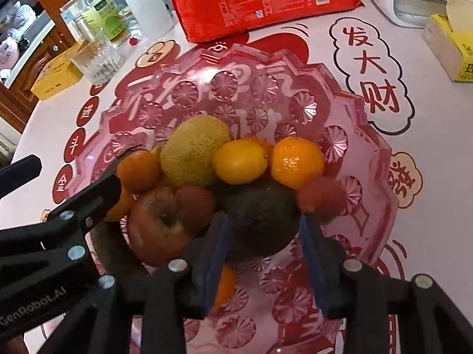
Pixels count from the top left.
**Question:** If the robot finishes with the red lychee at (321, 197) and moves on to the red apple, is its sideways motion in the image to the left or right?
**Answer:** left

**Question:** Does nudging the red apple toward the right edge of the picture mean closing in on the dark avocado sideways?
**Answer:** yes

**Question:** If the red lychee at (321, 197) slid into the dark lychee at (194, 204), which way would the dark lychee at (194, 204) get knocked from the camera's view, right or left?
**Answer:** left

